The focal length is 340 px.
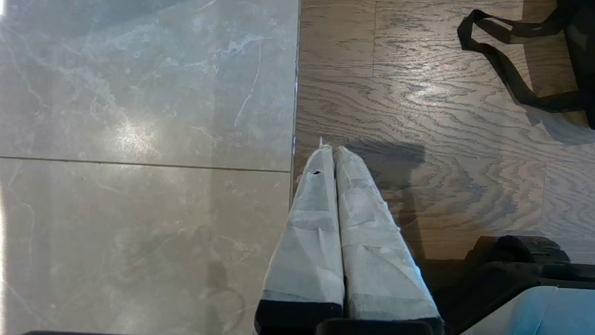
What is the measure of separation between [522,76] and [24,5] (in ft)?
2.787

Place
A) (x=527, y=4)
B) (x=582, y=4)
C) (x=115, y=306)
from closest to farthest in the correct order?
(x=582, y=4) → (x=527, y=4) → (x=115, y=306)

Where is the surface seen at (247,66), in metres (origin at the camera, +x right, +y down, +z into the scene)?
(-0.081, -0.169, 0.565)

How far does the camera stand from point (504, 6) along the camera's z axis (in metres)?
0.536

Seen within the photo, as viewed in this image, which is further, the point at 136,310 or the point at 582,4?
the point at 136,310

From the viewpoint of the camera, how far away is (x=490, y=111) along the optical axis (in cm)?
54.2

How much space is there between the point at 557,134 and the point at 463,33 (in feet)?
0.750

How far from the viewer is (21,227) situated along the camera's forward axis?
23.62 inches

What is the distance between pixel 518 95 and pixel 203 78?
1.719ft

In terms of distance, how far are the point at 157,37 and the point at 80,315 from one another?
50.9 cm

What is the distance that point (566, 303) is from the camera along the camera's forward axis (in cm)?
31.1

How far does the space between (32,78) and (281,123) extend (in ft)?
1.454

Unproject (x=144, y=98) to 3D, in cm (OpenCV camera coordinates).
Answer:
(-25.7, -11.6, 57.2)

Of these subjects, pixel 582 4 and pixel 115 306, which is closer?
pixel 582 4

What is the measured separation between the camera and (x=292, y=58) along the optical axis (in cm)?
56.1

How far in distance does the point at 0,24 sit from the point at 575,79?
3.198 feet

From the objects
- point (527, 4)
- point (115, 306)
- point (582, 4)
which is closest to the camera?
point (582, 4)

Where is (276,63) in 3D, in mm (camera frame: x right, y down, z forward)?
(-32, -173, 563)

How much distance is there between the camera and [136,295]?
0.578 metres

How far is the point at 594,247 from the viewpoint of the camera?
1.761 ft

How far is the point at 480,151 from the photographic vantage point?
1.788 ft

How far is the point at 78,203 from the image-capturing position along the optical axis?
584mm
